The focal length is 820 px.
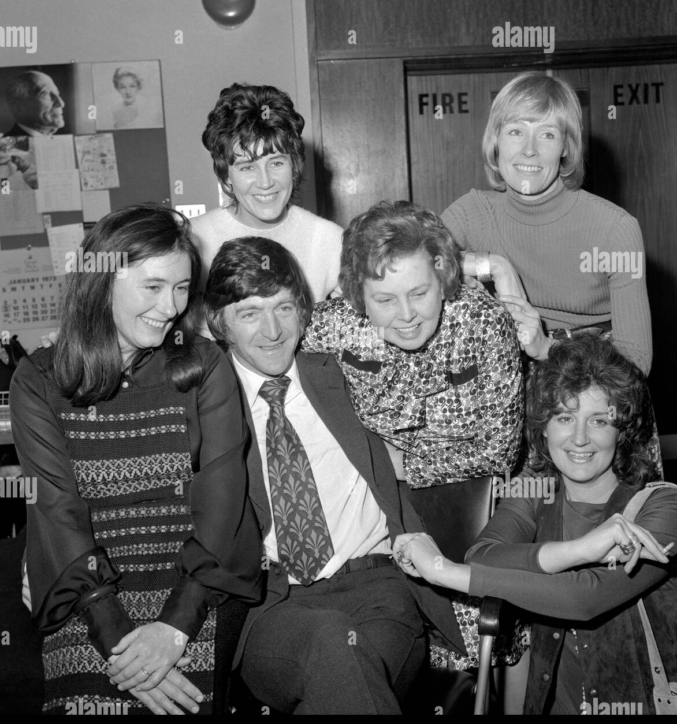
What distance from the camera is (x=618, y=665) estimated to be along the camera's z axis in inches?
68.7

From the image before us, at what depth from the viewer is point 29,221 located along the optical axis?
15.3ft

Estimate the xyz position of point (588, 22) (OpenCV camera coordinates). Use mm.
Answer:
(1372, -1857, 4468)

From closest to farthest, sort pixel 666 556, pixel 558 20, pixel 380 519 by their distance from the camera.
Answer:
pixel 666 556
pixel 380 519
pixel 558 20

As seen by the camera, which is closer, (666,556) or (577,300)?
(666,556)

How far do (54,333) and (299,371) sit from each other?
60 cm

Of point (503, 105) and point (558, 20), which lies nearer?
point (503, 105)

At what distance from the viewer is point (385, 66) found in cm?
449

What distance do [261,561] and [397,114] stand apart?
327 cm

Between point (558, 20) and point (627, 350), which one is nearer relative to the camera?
point (627, 350)

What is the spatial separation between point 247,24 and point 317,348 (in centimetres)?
308

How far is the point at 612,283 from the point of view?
2.22 metres

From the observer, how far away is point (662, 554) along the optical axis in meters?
1.65

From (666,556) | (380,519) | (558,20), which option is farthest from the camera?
(558,20)

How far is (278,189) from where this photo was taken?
7.64ft

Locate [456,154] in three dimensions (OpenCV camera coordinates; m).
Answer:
(0.69, -1.21, 4.76)

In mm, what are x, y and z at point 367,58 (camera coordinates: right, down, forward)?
(159, -1653, 4465)

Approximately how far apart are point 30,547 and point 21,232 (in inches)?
128

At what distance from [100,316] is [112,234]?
186mm

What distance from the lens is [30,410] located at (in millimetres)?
1829

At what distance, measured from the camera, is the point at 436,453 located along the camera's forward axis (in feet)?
6.60

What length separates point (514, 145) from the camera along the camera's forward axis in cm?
222

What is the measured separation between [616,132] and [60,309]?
3.90m
